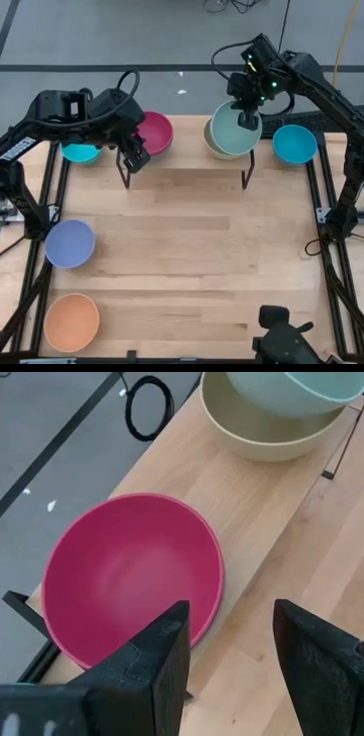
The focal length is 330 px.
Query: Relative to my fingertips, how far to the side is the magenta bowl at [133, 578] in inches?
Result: left by 3.2
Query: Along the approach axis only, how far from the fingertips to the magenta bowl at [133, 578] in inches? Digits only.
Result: 7.3
